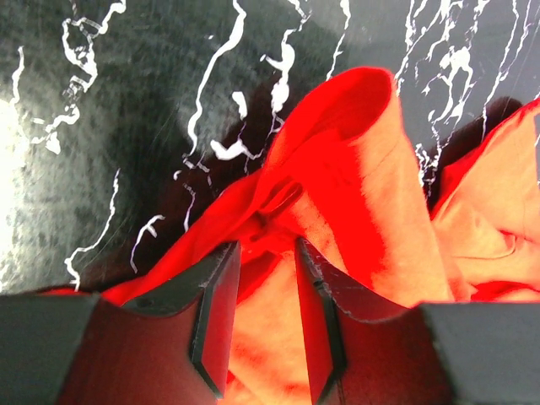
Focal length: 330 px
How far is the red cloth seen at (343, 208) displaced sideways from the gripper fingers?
Roughly 3.2cm to the right for the red cloth seen at (343, 208).
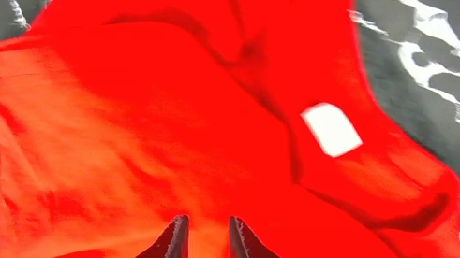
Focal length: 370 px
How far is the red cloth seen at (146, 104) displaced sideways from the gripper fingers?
Roughly 3.1cm to the left for the red cloth seen at (146, 104).
